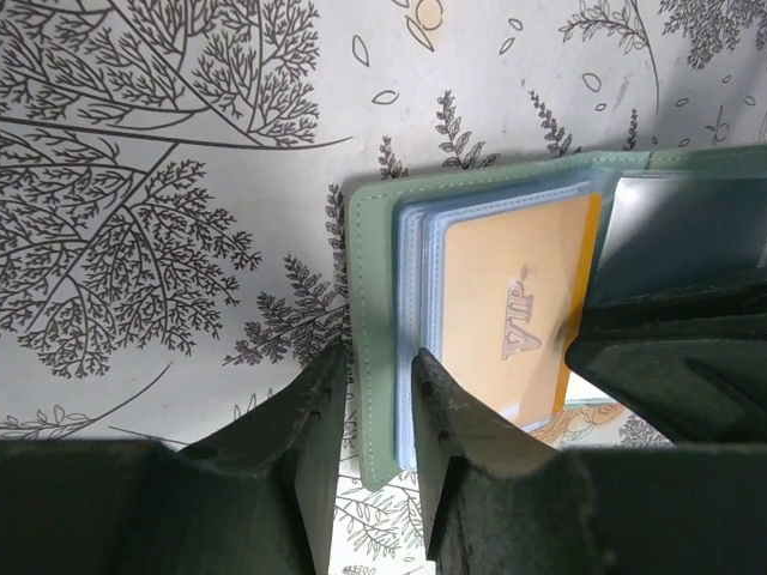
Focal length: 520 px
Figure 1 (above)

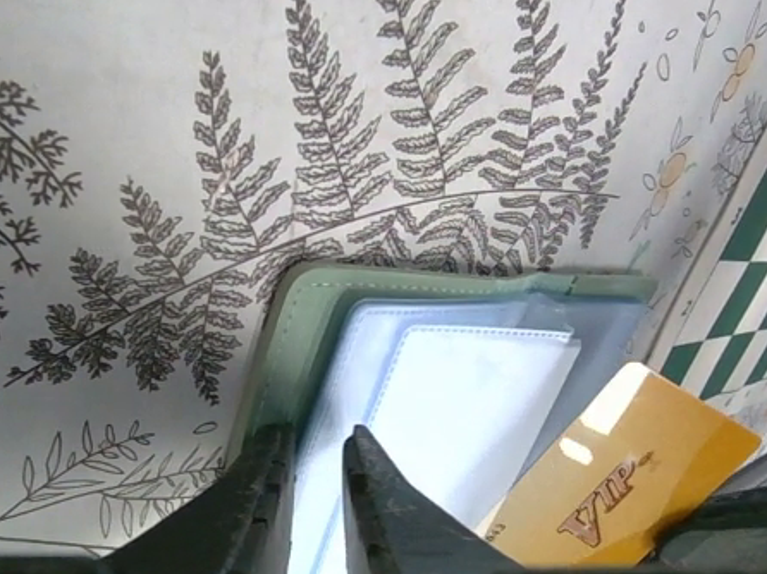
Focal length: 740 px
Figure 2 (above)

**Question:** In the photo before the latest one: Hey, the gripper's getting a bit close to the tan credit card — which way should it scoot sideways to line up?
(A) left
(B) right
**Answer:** B

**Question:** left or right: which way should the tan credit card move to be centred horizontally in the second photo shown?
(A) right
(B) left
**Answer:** B

